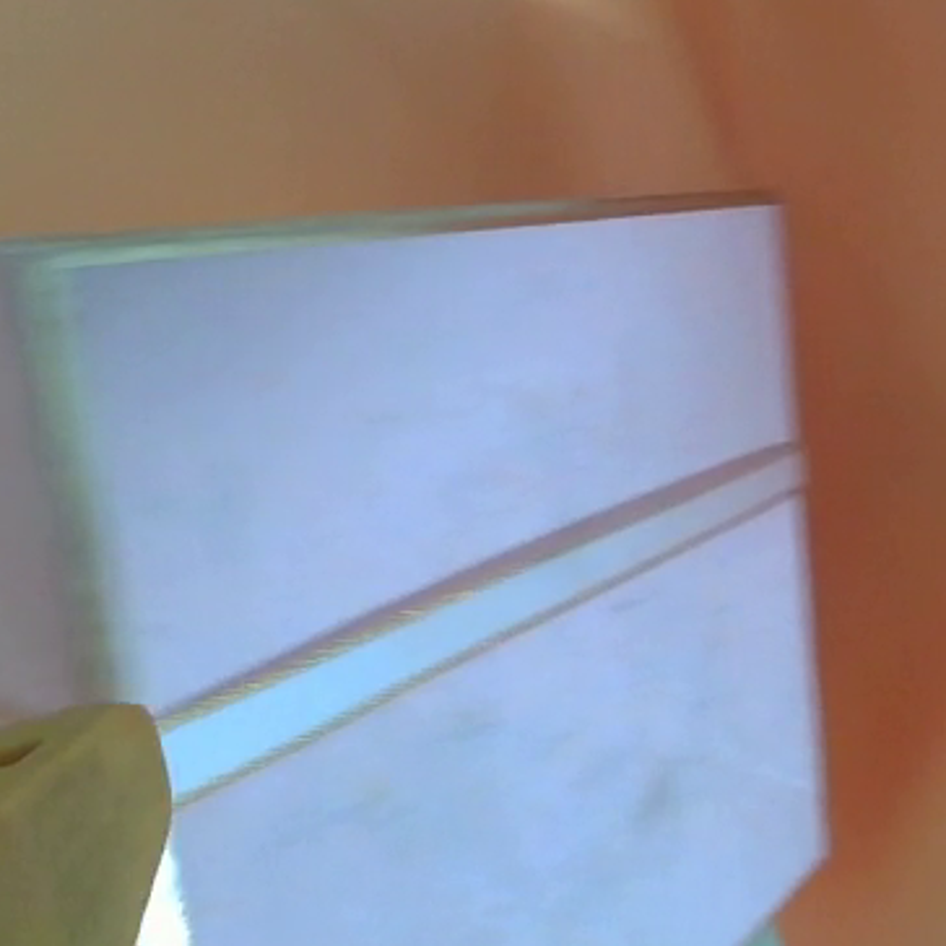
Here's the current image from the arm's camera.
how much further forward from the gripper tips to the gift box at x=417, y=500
about 4.4 centimetres
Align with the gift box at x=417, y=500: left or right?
left
